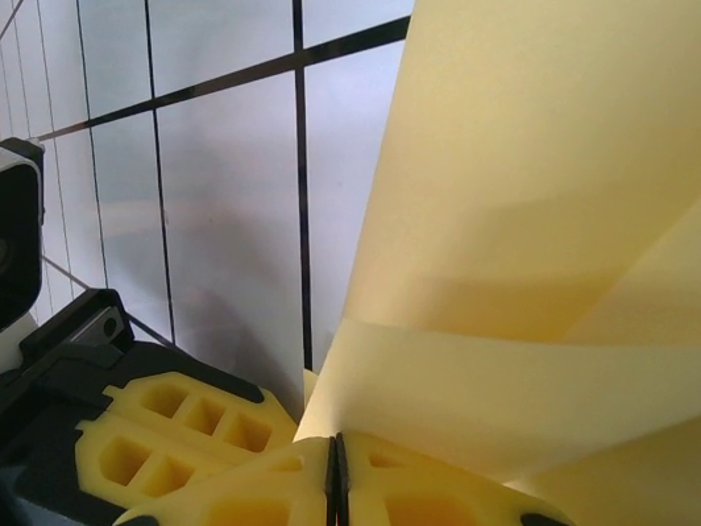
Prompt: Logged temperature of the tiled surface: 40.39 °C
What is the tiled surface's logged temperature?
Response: 40.39 °C

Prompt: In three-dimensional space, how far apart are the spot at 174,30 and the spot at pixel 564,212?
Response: Approximately 16 centimetres.

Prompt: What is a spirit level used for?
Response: It is used to check whether a surface is level or plumb.

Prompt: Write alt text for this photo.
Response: A yellow and black gripper meets a pale yellow sheet beside white tiles with dark lines.

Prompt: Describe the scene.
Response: Yellow and black gripper fingers are at the bottom of the view, against a pale yellow, sheet-like material that fills much of the right side. On the left is a white tiled surface with dark lines between the tiles. Another black and yellow device part sits at the lower left.

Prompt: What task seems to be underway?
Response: Gripping a pale yellow sheet

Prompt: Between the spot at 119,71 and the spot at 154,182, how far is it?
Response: Approximately 6 centimetres.

